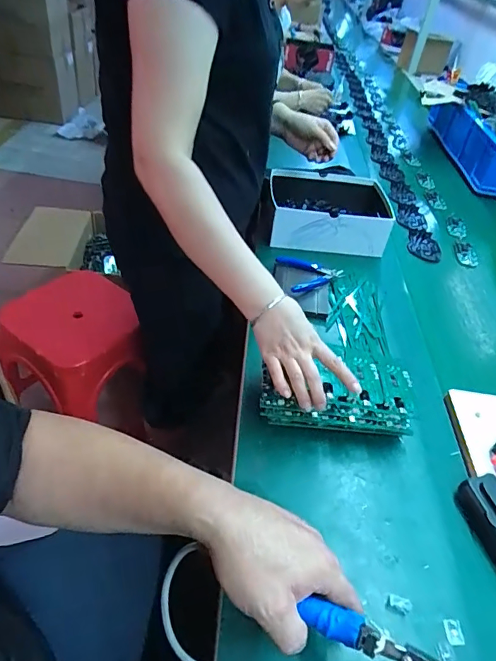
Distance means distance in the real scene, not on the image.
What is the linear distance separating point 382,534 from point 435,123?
5.257 ft

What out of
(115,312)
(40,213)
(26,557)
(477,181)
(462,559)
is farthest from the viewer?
(40,213)

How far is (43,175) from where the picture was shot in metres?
2.57

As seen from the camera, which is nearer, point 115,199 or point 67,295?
point 115,199

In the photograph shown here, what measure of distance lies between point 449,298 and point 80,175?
2.29 meters

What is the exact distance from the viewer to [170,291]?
1113mm

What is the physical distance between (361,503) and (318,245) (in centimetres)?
55.1

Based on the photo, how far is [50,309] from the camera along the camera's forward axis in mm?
1134

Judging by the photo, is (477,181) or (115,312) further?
(477,181)

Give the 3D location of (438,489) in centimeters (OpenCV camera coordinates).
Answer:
(23.6, 19.7, 56.0)

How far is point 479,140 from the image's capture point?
1.28 metres

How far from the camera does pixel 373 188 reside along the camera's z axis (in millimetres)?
1079

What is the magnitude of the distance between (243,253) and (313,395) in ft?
0.66

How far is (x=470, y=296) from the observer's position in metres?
0.90

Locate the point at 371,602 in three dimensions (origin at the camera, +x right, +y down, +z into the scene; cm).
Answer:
(12.5, 27.5, 45.6)

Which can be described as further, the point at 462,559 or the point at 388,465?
the point at 388,465

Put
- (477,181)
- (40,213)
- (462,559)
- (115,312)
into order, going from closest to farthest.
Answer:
(462,559) → (115,312) → (477,181) → (40,213)

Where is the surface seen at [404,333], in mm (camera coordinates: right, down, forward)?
(270, 6, 780)

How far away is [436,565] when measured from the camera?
0.48m

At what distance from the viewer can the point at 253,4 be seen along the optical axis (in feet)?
1.79

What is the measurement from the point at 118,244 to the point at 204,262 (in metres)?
0.48

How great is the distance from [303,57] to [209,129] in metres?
1.82

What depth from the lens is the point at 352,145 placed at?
1491mm
